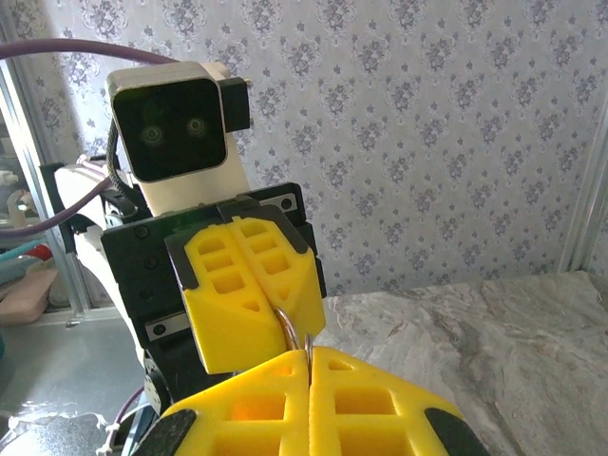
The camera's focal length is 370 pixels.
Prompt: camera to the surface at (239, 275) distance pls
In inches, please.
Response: 5.3 in

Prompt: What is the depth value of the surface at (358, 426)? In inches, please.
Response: 2.3 in

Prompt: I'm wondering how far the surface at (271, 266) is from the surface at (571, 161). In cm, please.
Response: 81.5 cm

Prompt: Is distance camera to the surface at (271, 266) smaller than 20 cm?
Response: yes

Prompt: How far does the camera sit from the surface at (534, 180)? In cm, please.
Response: 73.6 cm

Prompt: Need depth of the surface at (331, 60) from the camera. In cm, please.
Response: 60.4 cm

